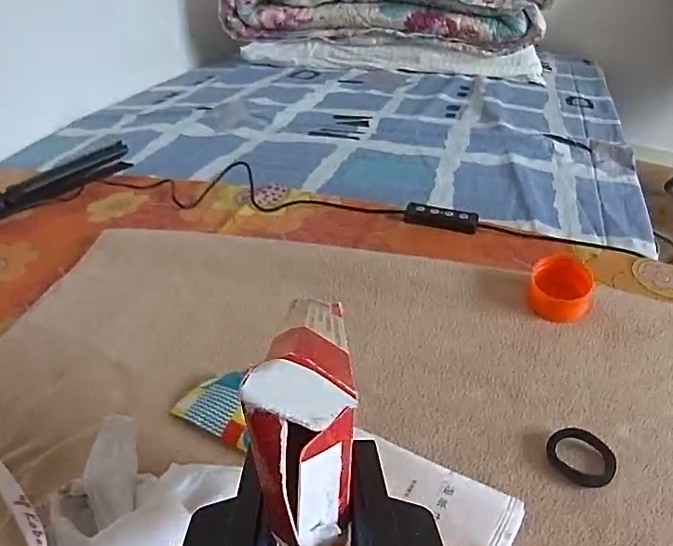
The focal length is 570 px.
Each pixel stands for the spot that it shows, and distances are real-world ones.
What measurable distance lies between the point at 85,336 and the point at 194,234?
144 mm

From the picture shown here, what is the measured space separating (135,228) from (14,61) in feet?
1.982

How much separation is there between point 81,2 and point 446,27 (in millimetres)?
744

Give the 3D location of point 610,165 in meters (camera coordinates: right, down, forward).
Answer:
(0.377, -0.153, 0.718)

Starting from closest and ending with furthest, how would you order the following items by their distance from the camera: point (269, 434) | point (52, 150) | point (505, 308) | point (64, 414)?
point (269, 434) → point (64, 414) → point (505, 308) → point (52, 150)

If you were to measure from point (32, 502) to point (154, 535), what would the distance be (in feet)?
0.359

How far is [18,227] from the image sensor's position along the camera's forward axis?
559 millimetres

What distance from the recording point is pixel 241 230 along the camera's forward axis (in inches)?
20.46

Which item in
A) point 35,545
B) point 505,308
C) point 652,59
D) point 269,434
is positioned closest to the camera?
point 269,434

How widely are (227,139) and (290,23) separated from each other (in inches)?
20.98

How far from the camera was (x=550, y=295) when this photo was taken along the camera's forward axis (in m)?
0.392

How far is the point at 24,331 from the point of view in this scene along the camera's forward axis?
1.266 ft

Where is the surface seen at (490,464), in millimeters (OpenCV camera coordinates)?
(82, 100, 284)

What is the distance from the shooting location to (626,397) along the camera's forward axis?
32.0cm

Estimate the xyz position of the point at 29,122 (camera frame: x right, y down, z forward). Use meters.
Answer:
(-0.554, -0.283, 0.912)

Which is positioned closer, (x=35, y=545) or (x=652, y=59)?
(x=35, y=545)

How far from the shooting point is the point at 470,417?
31.3 centimetres

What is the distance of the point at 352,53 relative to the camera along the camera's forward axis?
3.933 ft

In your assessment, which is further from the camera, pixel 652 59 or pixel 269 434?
pixel 652 59

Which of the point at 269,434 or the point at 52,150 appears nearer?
the point at 269,434

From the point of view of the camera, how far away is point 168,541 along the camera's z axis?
0.200 m

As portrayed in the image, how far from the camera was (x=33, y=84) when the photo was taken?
89.7cm

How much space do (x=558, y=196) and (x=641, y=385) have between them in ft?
1.147
